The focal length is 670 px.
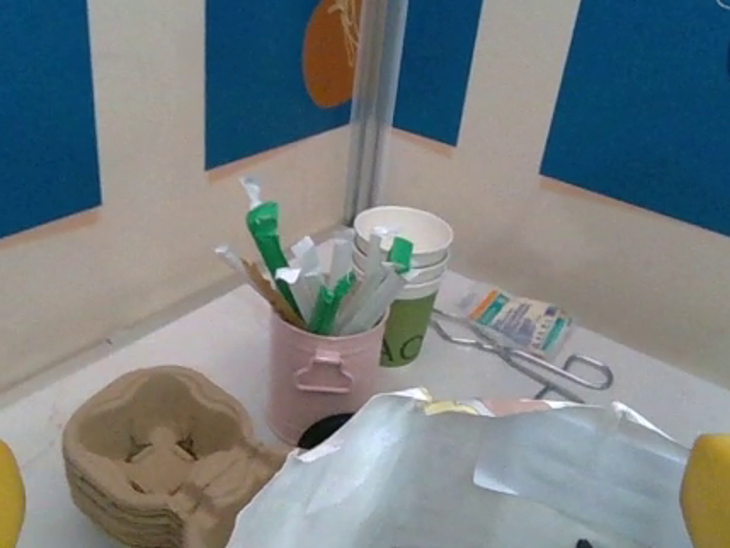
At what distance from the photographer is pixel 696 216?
0.707 meters

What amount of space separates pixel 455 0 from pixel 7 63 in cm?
50.3

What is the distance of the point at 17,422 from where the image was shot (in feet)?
1.770

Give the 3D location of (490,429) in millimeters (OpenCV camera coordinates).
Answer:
(42, 52, 229)

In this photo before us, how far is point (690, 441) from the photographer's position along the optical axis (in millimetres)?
612

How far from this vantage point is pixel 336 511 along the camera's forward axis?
0.696 feet

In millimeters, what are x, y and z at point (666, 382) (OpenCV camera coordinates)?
(298, 106, 681)

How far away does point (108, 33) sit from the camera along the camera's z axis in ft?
1.766

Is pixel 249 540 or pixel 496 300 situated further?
pixel 496 300

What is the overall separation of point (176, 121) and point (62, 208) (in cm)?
13.8

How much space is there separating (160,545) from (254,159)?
45.1 centimetres

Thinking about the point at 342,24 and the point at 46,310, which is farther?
the point at 342,24

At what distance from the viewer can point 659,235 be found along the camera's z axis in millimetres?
737

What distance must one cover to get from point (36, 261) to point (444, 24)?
52.8 centimetres

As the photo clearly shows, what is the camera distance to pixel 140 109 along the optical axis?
0.597 m

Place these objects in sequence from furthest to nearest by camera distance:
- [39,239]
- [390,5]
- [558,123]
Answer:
1. [390,5]
2. [558,123]
3. [39,239]

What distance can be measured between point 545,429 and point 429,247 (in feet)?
1.196

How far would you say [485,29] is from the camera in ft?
2.508

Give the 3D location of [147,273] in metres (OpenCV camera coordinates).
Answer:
(-0.225, -0.001, 0.685)

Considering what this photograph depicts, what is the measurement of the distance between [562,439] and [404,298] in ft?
1.188

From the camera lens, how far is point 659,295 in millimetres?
760

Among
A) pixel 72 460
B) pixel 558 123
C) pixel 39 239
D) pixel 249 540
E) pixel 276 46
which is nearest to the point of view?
pixel 249 540

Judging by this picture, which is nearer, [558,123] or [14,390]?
[14,390]
